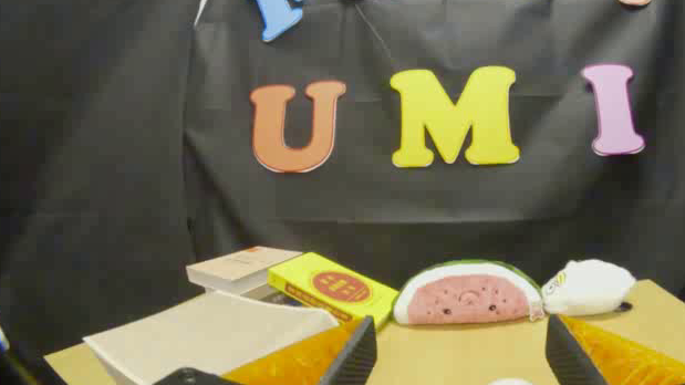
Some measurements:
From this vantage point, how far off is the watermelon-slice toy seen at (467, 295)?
Around 63.1 cm
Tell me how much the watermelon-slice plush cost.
I can't tell its price from the photo.
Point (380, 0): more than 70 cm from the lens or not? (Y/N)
Y
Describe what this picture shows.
Two gripper fingers reach toward a tabletop holding books or boxes, a yellow box, a watermelon-slice plush and a white object, with colorful letters on a black cloth behind.
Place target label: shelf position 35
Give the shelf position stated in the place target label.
The shelf position is 35.
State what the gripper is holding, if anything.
Nothing; it looks empty.
